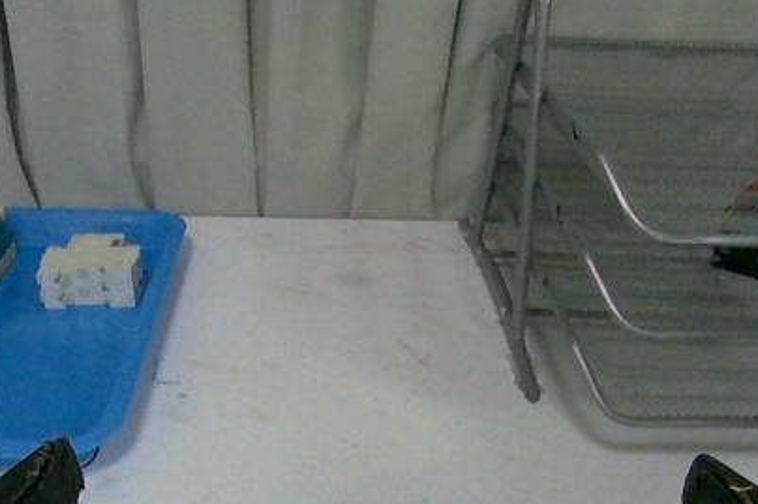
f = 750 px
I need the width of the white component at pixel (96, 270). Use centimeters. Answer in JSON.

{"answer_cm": 8.2}

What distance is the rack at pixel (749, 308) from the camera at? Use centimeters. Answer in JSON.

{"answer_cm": 62.3}

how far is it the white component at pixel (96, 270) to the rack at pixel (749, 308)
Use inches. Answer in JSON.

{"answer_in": 21.3}

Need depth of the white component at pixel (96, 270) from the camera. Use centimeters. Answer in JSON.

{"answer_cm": 60.1}

